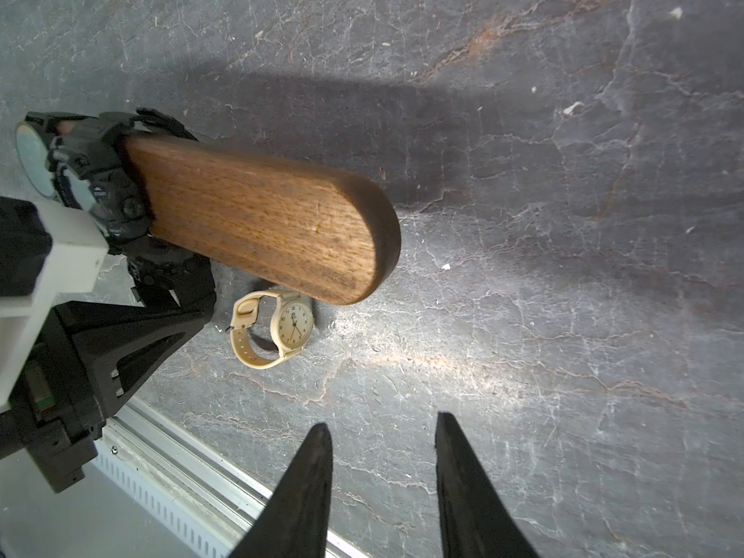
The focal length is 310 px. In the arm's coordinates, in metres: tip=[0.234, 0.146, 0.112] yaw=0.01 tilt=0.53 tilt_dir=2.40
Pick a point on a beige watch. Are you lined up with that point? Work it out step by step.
Beige watch: pixel (293, 316)
Going straight down, the gripper lands at: (446, 340)
Gap right in the image ~ -0.100 m
Gap up in the image ~ 0.008 m
Image right, in the arm's axes = (cos(yaw), sin(yaw)) = (cos(0.01), sin(0.01)) = (1.000, 0.010)
Image up, in the arm's axes = (-sin(yaw), cos(yaw)) = (-0.010, 1.000)
Move = gap right * image right + gap up * image up = -0.100 * (1.000, 0.010) + 0.008 * (-0.010, 1.000) = (-0.100, 0.007) m
New position = tip + move = (0.234, 0.146) + (-0.100, 0.007) = (0.134, 0.153) m
Distance to move = sqrt((-0.100)**2 + 0.007**2) = 0.100 m
Lined up (within 0.02 m)? 0.100 >= 0.02, so no
